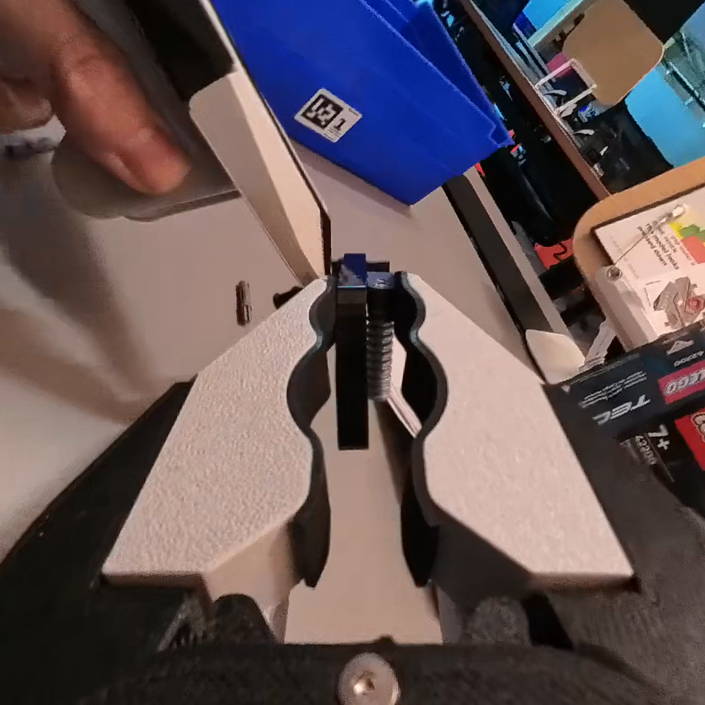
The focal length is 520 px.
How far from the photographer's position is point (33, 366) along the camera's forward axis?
0.163m

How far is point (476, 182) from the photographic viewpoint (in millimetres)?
705

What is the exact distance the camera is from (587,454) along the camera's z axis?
80mm

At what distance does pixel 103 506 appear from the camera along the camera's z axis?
7.3 centimetres

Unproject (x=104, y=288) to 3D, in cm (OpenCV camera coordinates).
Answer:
(-9.2, -2.5, 19.5)

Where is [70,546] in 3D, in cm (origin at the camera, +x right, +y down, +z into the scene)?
(-3.6, 2.4, 6.9)

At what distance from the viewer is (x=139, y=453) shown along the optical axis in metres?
0.081

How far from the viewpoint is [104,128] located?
121 millimetres

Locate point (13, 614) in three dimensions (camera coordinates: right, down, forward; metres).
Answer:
(-0.039, 0.030, 0.062)

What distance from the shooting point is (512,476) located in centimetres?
7.6

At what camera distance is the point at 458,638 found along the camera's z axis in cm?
22.3

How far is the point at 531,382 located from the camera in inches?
3.69
